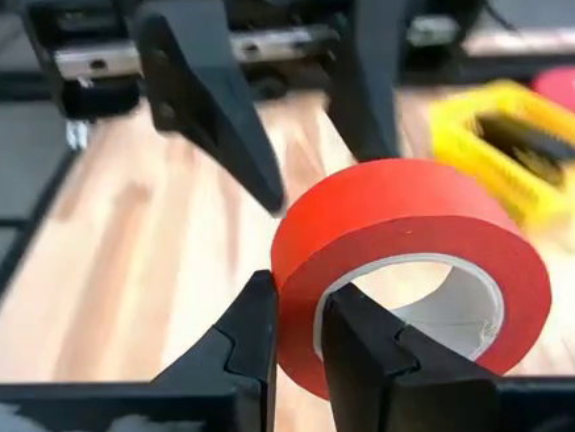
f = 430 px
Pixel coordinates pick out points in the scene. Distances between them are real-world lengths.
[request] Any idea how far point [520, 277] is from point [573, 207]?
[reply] approximately 33.7 centimeters
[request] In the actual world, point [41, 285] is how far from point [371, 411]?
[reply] approximately 34.4 centimeters
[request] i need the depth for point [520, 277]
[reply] approximately 9.8 centimeters
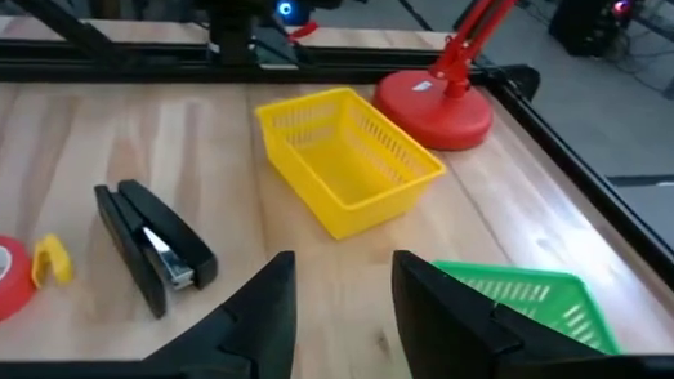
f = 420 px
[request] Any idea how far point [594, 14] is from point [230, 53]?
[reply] approximately 335.5 centimeters
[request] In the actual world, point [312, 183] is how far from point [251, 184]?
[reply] approximately 7.7 centimeters
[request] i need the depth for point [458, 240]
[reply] approximately 38.8 centimeters
